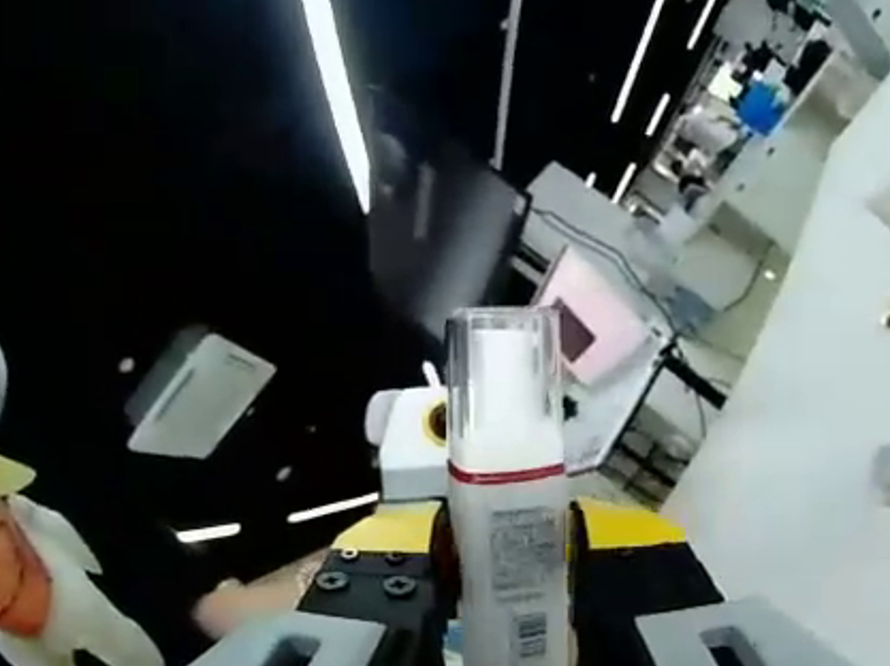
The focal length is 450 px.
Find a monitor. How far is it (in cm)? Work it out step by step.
Location: (602, 327)
Edge pixels: (547, 279), (618, 363)
Size in pixels = √((618 - 547)² + (363 - 279)²) = 110 px
True size ≈ 22.0 cm
Depth = focal length × true size / size in pixels = 450 × 22.0 / 110 = 90.0 cm
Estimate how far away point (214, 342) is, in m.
2.306
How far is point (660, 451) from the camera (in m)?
1.748
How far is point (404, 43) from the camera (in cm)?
233.3
